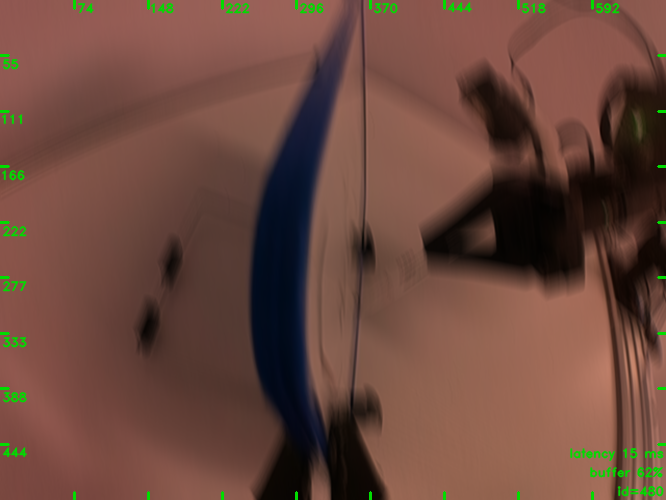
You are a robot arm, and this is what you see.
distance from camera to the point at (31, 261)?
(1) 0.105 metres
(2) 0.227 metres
(2) 0.227 metres

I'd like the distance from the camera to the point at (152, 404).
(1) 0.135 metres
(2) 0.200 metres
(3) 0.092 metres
(2) 0.200 metres

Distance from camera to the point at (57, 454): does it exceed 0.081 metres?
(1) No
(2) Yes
(2) Yes

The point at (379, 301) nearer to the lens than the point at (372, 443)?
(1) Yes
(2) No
(2) No

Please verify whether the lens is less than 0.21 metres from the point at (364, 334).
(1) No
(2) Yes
(1) No

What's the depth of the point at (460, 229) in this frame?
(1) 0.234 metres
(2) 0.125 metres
(1) 0.234 metres

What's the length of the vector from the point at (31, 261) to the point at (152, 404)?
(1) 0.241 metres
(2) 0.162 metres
(2) 0.162 metres

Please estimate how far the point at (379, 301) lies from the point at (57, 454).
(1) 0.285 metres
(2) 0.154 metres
(1) 0.285 metres

